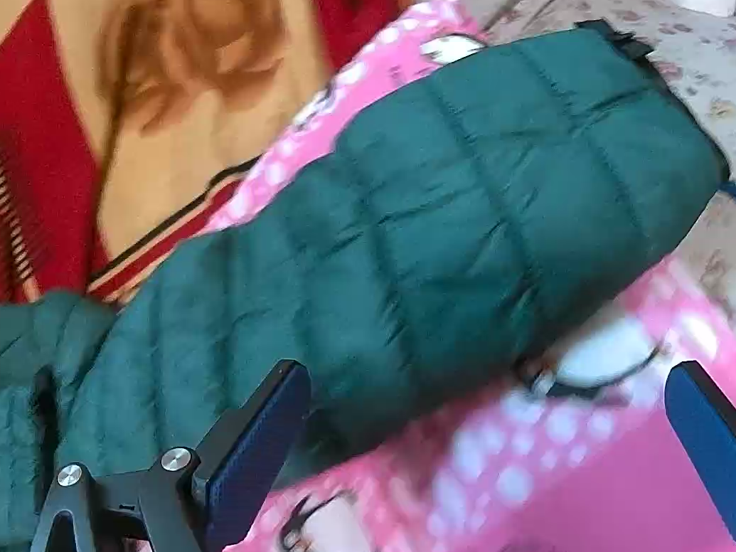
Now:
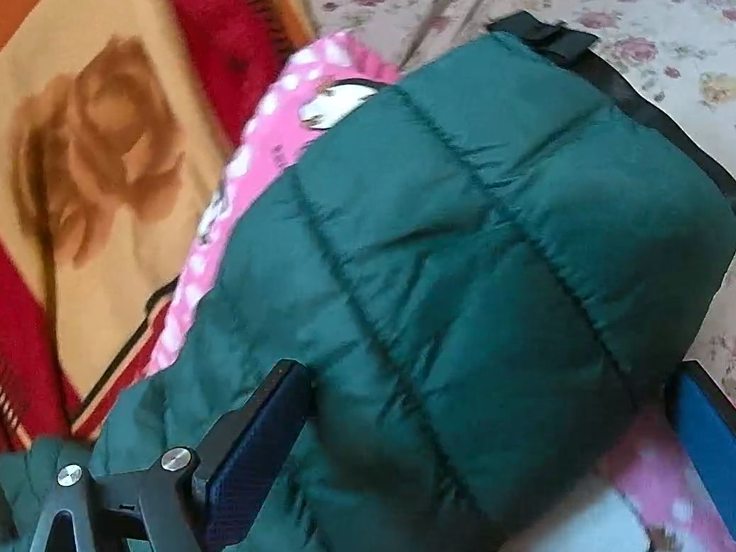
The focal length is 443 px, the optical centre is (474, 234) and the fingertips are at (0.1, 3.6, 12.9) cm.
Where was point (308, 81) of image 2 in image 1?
[426, 27]
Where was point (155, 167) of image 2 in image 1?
[250, 65]
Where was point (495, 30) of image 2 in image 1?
[584, 27]
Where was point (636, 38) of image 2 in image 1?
[668, 62]
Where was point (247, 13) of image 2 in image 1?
out of view
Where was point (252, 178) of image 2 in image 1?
[365, 86]
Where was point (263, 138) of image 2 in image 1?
[380, 59]
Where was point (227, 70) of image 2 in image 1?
[342, 3]
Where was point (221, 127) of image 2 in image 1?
[327, 46]
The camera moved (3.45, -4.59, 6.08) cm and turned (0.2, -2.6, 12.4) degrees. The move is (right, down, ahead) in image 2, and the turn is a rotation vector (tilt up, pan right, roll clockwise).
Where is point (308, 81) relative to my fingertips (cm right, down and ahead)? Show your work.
Match in image 1: (426, 27)
Lens distortion: too large to triangulate
Depth ≈ 19.4 cm
Right of the camera ≈ -8.1 cm
Down from the camera ≈ -7.4 cm
From the fingertips = (right, down, depth) - fingertips = (-8.1, -7.4, 19.4) - (0.1, 3.6, 12.9) = (-8.2, -11.0, 6.5) cm
Between the fingers? no
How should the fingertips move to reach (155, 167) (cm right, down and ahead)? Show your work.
Match in image 1: (250, 65)
Lens distortion: too large to triangulate
Depth ≈ 24.3 cm
Right of the camera ≈ -22.0 cm
Down from the camera ≈ -4.6 cm
From the fingertips = (right, down, depth) - fingertips = (-22.0, -4.6, 24.3) - (0.1, 3.6, 12.9) = (-22.1, -8.2, 11.4) cm
Between the fingers? no
